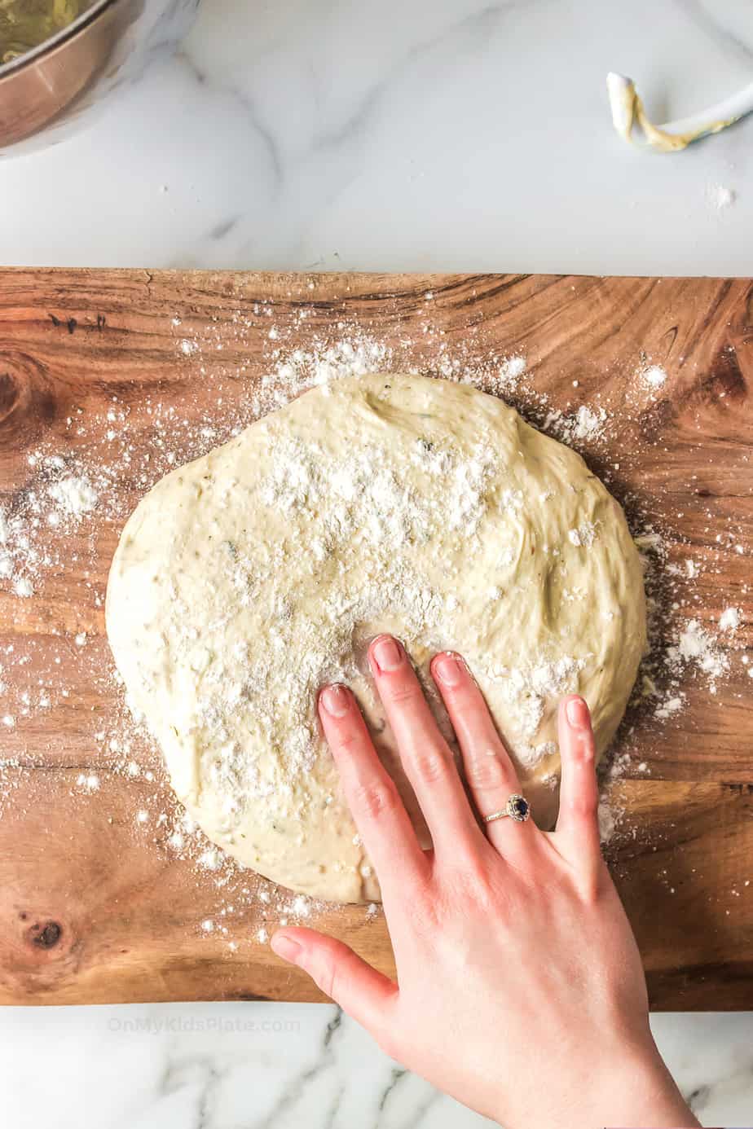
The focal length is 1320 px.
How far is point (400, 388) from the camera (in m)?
0.495
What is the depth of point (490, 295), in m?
0.515
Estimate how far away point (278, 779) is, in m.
0.472
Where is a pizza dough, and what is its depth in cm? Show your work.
Location: (356, 573)
Edge pixels: (139, 705), (604, 492)
Apparent size = √((604 − 139)² + (705 − 492)²) = 511 px
Physical size ≈ 18.5 cm
Depth = focal length × physical size ÷ apparent size = 1320 × 18.5 ÷ 511 = 47.8 cm
